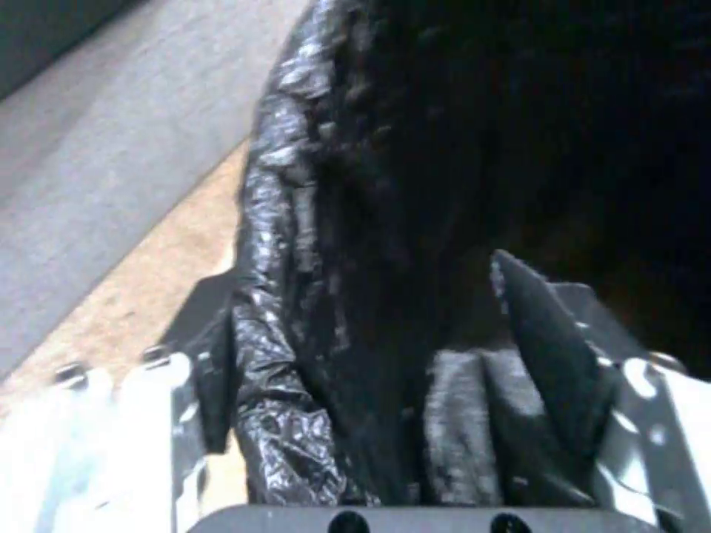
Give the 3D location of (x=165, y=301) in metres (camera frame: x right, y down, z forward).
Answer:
(-0.192, 0.025, 0.359)

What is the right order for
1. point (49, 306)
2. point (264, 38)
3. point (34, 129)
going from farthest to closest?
point (264, 38)
point (49, 306)
point (34, 129)

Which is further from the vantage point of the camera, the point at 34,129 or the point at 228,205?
the point at 228,205

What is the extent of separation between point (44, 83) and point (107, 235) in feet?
0.416

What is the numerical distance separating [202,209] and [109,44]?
0.161 metres

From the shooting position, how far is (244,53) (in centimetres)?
39.1

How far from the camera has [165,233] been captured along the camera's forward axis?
40.0 centimetres

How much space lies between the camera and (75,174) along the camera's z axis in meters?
0.301

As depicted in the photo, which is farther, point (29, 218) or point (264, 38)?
point (264, 38)

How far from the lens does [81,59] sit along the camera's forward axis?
26.5 cm

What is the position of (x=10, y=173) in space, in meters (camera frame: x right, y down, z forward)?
(-0.254, -0.052, 0.262)

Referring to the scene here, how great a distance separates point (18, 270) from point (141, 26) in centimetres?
18.2

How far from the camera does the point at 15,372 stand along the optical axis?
1.079ft

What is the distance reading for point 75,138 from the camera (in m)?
0.288

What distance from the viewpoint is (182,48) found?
1.075ft

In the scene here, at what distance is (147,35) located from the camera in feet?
0.966

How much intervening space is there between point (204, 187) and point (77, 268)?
0.142 m

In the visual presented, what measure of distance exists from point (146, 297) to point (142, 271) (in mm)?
28

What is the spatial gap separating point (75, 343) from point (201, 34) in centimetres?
25.1

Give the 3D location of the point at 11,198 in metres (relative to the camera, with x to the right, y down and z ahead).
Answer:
(-0.261, -0.039, 0.269)

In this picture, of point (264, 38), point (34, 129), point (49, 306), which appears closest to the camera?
point (34, 129)

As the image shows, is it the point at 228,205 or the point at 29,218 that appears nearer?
the point at 29,218

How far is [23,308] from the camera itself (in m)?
0.312
